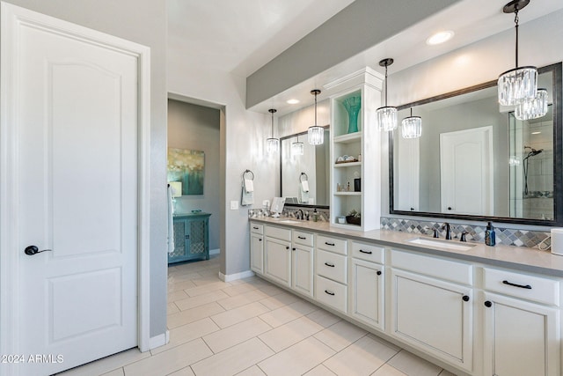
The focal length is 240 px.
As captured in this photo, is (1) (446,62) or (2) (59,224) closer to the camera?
(2) (59,224)

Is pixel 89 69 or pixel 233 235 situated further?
pixel 233 235

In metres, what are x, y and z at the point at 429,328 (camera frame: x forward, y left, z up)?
(1.82, -1.10, -1.04)

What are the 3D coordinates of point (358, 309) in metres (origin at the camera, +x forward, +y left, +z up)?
(2.29, -0.72, -1.14)

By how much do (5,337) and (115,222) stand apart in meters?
0.91

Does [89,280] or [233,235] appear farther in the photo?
[233,235]

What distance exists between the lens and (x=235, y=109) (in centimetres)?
369

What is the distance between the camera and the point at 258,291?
129 inches

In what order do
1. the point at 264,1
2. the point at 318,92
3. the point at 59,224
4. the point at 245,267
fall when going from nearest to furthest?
the point at 59,224 → the point at 264,1 → the point at 318,92 → the point at 245,267

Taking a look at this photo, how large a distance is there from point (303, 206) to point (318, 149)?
0.89 meters

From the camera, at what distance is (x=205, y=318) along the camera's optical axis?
2578 millimetres

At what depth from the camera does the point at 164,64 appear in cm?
216

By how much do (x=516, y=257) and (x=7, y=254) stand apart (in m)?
3.27

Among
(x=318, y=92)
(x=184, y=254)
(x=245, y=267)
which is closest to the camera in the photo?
(x=318, y=92)

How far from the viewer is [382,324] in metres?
2.11

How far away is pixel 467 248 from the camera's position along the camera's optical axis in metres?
1.87

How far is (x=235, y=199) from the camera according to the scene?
12.1 ft

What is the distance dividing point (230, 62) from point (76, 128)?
214 centimetres

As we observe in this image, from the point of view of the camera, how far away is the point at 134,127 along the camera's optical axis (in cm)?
206

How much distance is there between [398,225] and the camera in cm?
255

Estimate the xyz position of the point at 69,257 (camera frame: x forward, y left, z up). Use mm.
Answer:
(1808, 1572, -514)

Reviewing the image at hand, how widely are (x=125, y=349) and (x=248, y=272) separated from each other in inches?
76.9

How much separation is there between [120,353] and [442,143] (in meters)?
3.36
